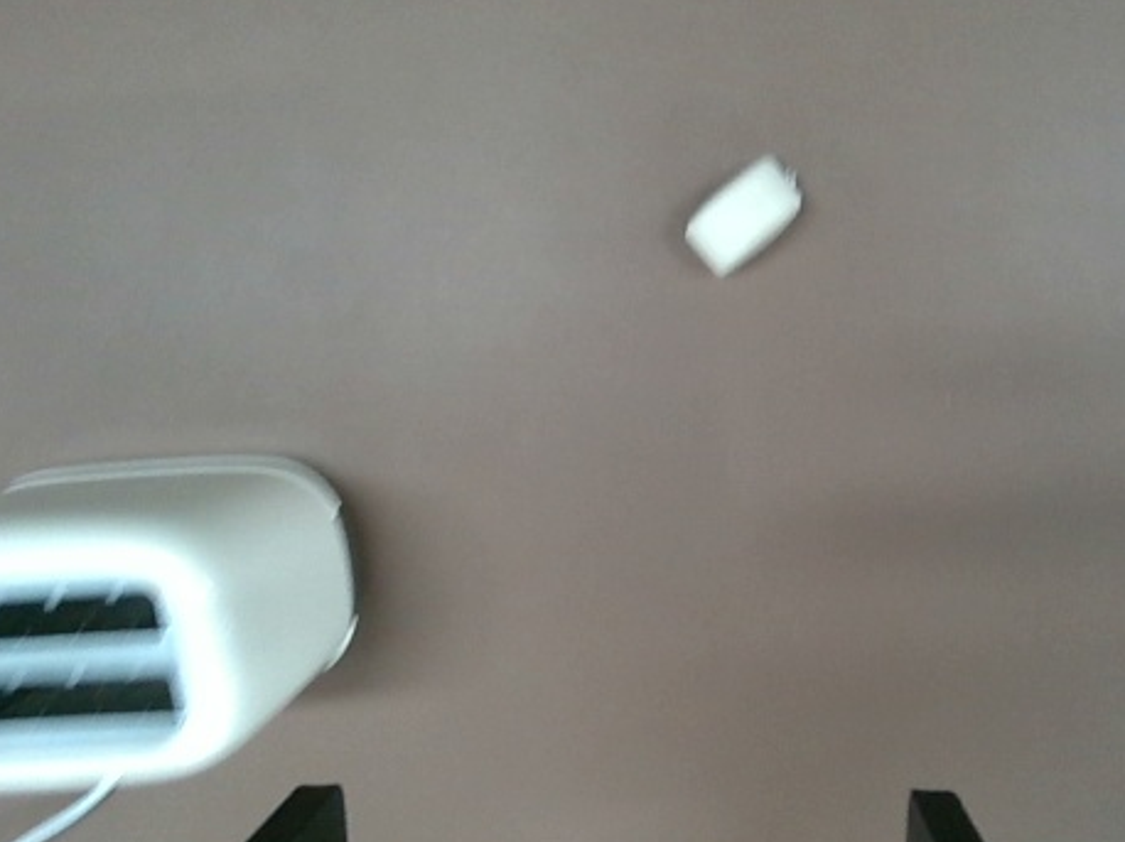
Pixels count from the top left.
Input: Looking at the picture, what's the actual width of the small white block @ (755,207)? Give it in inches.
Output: 1.6 in
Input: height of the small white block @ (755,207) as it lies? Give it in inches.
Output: I'd say 1.4 in.
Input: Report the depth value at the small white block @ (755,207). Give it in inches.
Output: Maybe 20.4 in.
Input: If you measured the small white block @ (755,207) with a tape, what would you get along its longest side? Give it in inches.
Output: around 2.7 in
